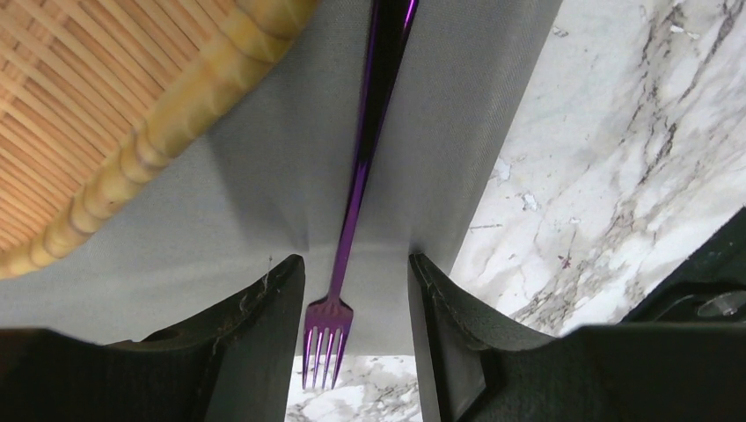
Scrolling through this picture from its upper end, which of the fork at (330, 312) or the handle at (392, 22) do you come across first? the handle
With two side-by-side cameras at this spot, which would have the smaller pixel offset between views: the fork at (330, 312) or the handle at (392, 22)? the fork
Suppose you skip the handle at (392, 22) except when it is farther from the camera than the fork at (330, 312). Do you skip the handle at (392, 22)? yes
